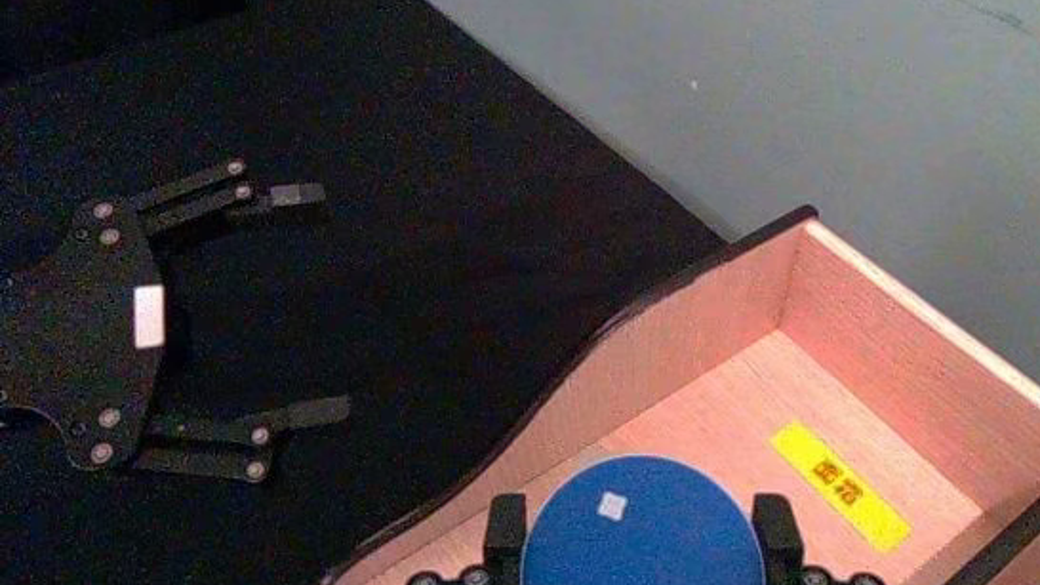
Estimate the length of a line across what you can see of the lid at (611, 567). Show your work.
True span ≈ 4.8 cm
Endpoints: (524, 571), (760, 561)
Apparent span = sqrt((760 - 524)^2 + (571 - 561)^2) = 236 px
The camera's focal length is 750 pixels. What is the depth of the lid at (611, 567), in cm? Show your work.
Distance from the camera = focal length * true span / apparent span = 750 * 4.8 / 236 = 15.3 cm
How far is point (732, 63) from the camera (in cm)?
37.8
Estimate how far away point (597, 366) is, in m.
0.226
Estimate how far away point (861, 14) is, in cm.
30.0
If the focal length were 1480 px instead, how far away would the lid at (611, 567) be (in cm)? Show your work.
Distance from the camera = focal length * true span / apparent span = 1480 * 4.8 / 236 = 30.1 cm
